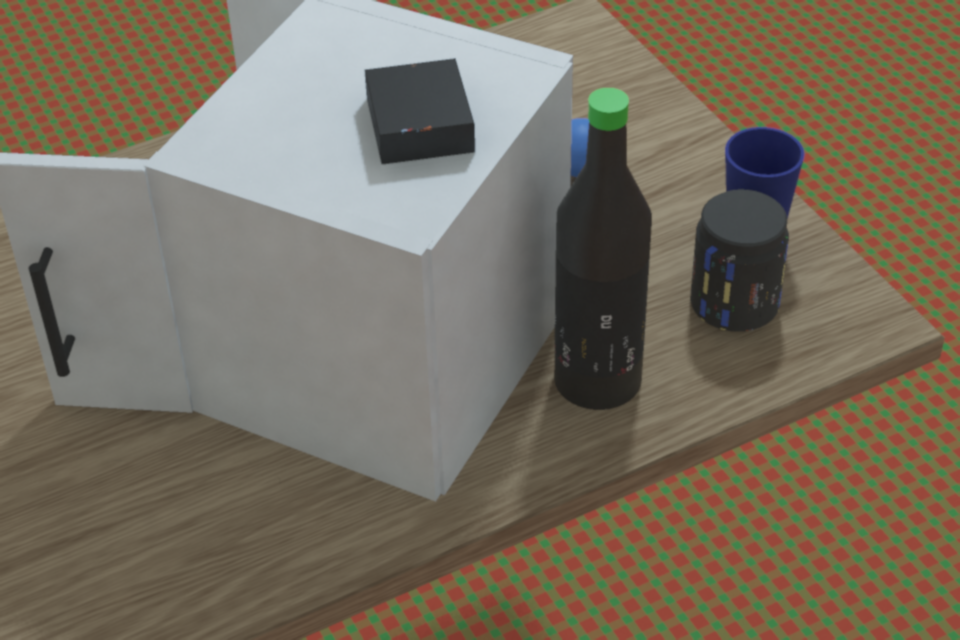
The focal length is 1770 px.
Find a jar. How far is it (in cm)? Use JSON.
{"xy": [739, 260], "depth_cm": 150.4}
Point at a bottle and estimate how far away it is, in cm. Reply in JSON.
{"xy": [602, 267], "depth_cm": 138.8}
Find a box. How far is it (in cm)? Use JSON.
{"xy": [419, 111], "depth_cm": 131.8}
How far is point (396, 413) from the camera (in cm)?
138.2
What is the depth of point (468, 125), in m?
1.307
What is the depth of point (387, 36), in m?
1.436
